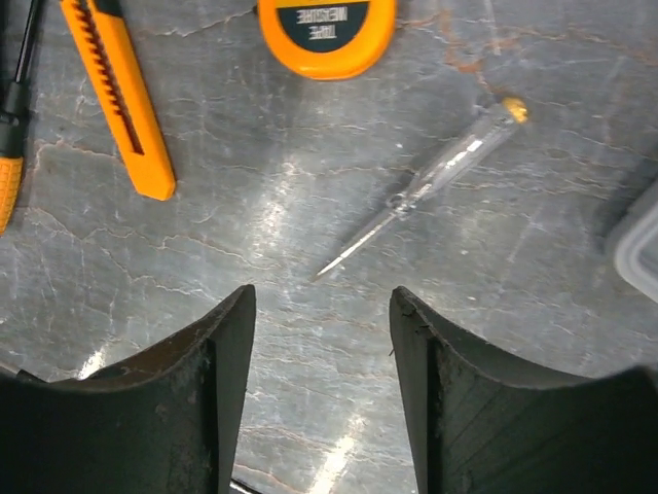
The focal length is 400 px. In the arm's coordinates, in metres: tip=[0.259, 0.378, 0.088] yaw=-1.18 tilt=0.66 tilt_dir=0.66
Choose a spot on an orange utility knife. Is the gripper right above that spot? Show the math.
Orange utility knife: pixel (118, 95)
Going straight down, the gripper lands at: (348, 249)
Gap right in the image ≈ -0.120 m
Gap up in the image ≈ 0.081 m
Image right, in the arm's axes = (cos(yaw), sin(yaw)) = (cos(-1.18), sin(-1.18)) = (0.381, -0.925)
Image up, in the arm's axes = (-sin(yaw), cos(yaw)) = (0.925, 0.381)
Move = gap right · image right + gap up · image up = -0.120 · (0.381, -0.925) + 0.081 · (0.925, 0.381) = (0.029, 0.142) m
Target = tip + move = (0.259, 0.378) + (0.029, 0.142) = (0.288, 0.520) m
Distance to move = √(0.029² + 0.142²) = 0.145 m
Lined up (within 0.02 m)? 0.145 ≥ 0.02, so no
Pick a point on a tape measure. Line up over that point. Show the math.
Tape measure: pixel (327, 29)
Going straight down, the gripper lands at: (348, 249)
Gap right in the image ≈ -0.006 m
Gap up in the image ≈ 0.102 m
Image right, in the arm's axes = (cos(yaw), sin(yaw)) = (cos(-1.18), sin(-1.18)) = (0.381, -0.925)
Image up, in the arm's axes = (-sin(yaw), cos(yaw)) = (0.925, 0.381)
Move = gap right · image right + gap up · image up = -0.006 · (0.381, -0.925) + 0.102 · (0.925, 0.381) = (0.092, 0.044) m
Target = tip + move = (0.259, 0.378) + (0.092, 0.044) = (0.351, 0.422) m
Distance to move = √(0.092² + 0.044²) = 0.102 m
Already lined up (within 0.02 m)? 0.102 ≥ 0.02, so no
